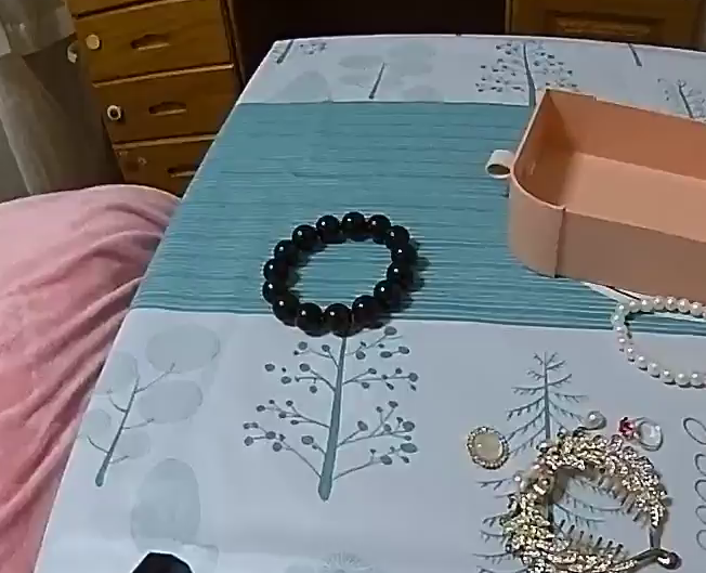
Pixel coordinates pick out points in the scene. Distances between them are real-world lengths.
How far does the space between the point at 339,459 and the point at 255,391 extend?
0.201ft

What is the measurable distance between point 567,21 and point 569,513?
40.01 inches

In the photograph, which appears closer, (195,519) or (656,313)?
(195,519)

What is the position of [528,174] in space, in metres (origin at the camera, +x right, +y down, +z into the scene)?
(0.104, -0.069, 0.390)

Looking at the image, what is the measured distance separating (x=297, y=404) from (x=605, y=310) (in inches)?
6.68

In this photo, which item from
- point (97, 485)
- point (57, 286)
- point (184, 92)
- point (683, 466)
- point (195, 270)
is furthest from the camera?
point (184, 92)

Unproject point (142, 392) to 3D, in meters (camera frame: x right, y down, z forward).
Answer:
(-0.114, 0.054, 0.343)

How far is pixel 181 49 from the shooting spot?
3.949 ft

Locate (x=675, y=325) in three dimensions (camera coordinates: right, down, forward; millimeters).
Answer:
(171, 18, 326)

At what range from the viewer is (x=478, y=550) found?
0.256m

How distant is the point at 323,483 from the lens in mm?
290

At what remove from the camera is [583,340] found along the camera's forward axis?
0.327m

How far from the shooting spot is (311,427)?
0.313m

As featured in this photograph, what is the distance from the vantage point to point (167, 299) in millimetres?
390

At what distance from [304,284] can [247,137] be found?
17.9cm

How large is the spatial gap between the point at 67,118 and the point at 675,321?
134.6 cm

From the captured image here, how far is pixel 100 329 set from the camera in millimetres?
604

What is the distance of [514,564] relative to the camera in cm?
25.0

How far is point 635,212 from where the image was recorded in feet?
1.283

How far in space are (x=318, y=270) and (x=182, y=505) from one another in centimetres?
15.7

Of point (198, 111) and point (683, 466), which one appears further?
point (198, 111)

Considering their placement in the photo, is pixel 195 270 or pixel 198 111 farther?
pixel 198 111

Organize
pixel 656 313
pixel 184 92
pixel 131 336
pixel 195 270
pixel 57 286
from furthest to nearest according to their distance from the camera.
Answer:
pixel 184 92
pixel 57 286
pixel 195 270
pixel 131 336
pixel 656 313
